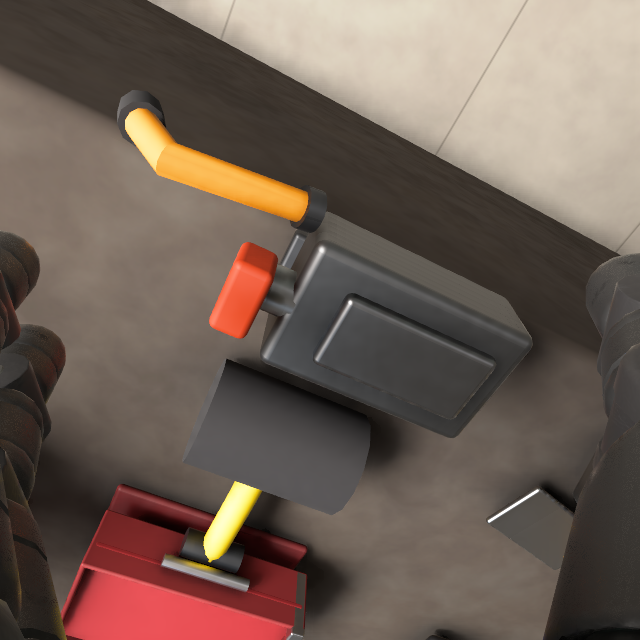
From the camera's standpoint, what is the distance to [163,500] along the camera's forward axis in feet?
1.447

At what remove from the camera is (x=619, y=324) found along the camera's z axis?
0.388ft

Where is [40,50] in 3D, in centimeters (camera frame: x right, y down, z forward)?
(-19.3, -18.6, 35.2)

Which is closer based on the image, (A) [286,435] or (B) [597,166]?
(A) [286,435]

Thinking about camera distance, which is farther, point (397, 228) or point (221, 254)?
point (397, 228)

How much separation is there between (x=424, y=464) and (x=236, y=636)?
21.5 cm

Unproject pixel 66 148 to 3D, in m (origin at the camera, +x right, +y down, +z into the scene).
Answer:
(-0.152, -0.103, 0.305)

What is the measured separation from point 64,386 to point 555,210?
984 millimetres

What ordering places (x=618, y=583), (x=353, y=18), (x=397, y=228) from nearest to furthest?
(x=618, y=583) → (x=397, y=228) → (x=353, y=18)

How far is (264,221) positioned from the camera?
32.5 centimetres

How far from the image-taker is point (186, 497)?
1.482 ft

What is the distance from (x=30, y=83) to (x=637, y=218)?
112.0 cm

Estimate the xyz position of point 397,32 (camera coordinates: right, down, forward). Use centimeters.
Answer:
(13.6, -50.6, 89.7)

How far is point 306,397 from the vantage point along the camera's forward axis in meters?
0.353

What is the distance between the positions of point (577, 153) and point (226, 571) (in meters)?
0.972

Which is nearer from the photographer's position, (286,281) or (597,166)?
(286,281)

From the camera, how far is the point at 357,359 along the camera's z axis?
10.51 inches

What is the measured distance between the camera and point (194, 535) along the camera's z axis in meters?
0.406

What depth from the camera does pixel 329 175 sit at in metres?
0.446

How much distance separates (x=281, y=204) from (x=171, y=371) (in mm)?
195

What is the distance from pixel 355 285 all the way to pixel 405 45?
0.816m

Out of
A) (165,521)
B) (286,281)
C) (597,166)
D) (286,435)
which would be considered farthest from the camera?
(597,166)

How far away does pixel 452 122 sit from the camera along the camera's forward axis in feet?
3.176
